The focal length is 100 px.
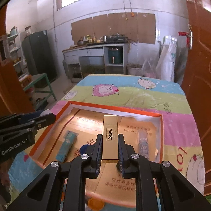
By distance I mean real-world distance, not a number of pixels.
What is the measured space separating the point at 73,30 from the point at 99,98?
2.314m

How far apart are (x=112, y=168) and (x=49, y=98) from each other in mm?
1933

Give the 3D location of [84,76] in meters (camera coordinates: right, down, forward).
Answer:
(-0.410, -0.574, 1.879)

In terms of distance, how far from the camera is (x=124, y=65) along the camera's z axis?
4.982 feet

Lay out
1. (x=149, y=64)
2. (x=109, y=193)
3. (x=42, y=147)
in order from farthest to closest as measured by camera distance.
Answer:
1. (x=149, y=64)
2. (x=42, y=147)
3. (x=109, y=193)

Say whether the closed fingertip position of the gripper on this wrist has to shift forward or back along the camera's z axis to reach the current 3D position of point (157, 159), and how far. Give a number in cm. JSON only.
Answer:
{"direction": "forward", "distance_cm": 4.2}

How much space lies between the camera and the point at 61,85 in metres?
2.125

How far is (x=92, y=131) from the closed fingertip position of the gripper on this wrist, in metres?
0.139

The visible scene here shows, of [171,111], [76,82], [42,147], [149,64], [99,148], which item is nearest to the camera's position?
[99,148]

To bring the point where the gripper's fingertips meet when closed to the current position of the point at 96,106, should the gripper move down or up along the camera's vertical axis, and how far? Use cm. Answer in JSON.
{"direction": "up", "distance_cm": 4.0}

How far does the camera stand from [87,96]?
15.88 inches

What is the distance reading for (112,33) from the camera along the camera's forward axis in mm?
1595

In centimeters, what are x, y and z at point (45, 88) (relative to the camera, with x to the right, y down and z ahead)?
(-145.2, -43.4, 209.9)

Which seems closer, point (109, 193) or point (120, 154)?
point (120, 154)

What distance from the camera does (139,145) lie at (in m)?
0.190

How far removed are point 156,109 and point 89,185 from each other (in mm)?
292

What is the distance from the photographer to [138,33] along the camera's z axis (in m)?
1.442

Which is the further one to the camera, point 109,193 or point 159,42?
point 159,42

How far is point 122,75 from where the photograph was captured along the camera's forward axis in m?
0.535

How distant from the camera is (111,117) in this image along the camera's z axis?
0.430 feet

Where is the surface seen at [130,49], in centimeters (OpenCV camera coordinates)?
(45.4, -106.7, 164.8)

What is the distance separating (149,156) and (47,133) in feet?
0.884

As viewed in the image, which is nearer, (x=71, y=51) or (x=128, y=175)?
(x=128, y=175)

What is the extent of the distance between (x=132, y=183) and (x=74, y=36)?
256.6cm

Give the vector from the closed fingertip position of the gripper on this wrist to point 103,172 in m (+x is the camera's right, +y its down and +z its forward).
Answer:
(-0.015, 0.094, 0.046)

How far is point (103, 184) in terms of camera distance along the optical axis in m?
0.153

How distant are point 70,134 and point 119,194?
0.184 meters
